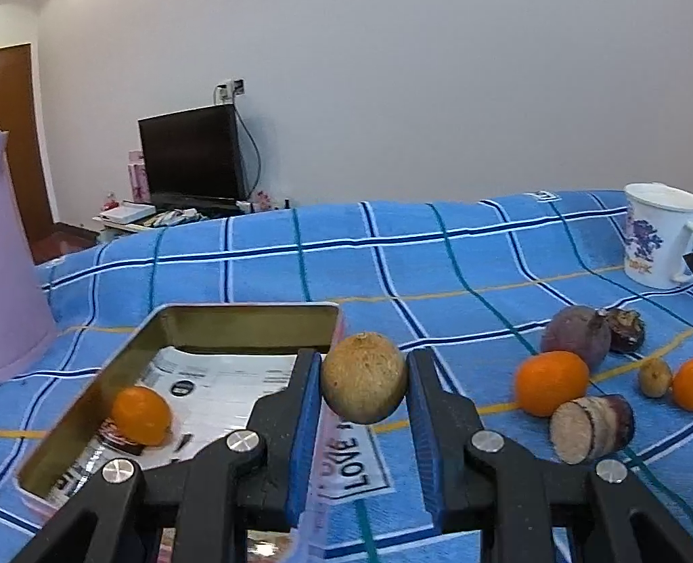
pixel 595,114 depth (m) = 1.1
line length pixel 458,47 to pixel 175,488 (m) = 1.5
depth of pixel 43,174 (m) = 3.4
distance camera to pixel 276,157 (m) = 1.8
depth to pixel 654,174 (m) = 1.0
